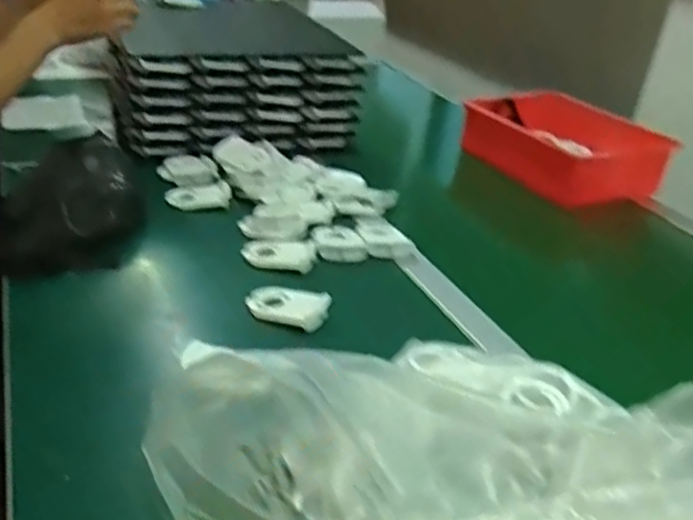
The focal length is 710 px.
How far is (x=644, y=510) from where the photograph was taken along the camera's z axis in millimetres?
370

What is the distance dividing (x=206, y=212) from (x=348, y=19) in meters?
0.96

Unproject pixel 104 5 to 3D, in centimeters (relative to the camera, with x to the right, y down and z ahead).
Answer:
(-31.5, -32.9, 91.3)

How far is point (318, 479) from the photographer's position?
516mm

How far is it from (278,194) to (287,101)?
0.25 meters

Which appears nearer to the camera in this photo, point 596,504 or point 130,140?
point 596,504

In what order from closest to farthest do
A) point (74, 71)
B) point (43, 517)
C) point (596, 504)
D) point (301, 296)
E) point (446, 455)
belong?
point (596, 504) < point (43, 517) < point (446, 455) < point (301, 296) < point (74, 71)

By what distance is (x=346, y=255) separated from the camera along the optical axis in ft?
2.88

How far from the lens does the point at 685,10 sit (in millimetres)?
1377

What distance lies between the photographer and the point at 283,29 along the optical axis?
151.9 cm

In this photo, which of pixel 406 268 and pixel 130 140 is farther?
pixel 130 140

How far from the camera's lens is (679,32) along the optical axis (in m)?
1.37

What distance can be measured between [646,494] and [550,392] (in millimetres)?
217

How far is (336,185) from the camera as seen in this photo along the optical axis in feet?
3.33

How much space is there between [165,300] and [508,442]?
0.41 metres

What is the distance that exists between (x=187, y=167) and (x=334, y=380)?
0.62 meters

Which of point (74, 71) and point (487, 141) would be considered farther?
point (74, 71)

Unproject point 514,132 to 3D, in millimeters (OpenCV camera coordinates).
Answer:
(260, -199, 1155)

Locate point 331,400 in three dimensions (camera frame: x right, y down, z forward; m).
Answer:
(-0.012, 0.105, 0.518)

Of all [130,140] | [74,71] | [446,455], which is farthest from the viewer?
[74,71]

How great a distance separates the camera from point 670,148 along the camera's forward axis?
3.709 feet

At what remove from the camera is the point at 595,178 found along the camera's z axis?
110.2 centimetres

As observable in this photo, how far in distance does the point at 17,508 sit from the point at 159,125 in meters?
0.73
